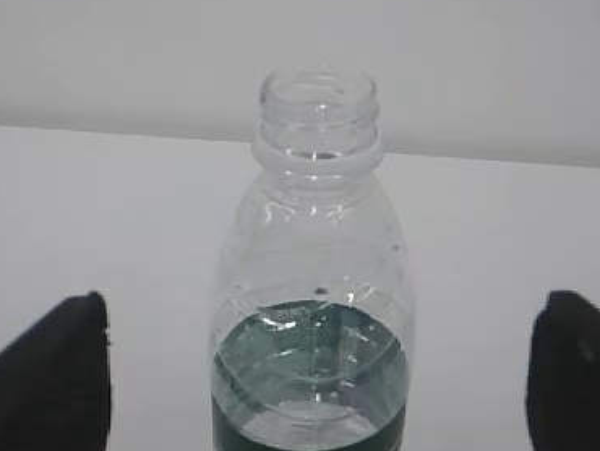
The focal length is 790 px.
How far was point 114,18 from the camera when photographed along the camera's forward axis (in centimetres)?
50.4

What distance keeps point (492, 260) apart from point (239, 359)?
23.4 cm

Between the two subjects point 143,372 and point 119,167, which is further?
point 119,167

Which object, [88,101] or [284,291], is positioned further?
[88,101]

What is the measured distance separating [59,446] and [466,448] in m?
0.25

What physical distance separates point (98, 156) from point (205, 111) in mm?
82

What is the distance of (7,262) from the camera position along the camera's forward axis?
1.344 ft

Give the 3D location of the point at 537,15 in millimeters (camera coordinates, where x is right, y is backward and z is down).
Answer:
(145, -472, -128)

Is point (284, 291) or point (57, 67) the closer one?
point (284, 291)

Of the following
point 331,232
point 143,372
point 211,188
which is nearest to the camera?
point 331,232

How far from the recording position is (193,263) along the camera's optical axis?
411 millimetres

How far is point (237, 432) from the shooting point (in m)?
0.23

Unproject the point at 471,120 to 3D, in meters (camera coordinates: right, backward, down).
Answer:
(0.114, -0.524, -0.070)

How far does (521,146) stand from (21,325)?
0.33 meters

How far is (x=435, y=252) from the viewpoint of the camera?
42.4cm

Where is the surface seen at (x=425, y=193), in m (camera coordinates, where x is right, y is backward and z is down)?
(0.075, -0.473, -0.019)

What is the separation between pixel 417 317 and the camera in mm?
383

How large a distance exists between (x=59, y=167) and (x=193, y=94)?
103 millimetres

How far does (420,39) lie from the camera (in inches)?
19.31

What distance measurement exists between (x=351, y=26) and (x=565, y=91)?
0.475 ft

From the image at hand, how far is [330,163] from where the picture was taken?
192 mm

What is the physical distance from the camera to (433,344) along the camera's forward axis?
36.8 centimetres

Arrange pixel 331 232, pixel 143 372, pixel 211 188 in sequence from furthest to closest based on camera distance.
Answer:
pixel 211 188 → pixel 143 372 → pixel 331 232
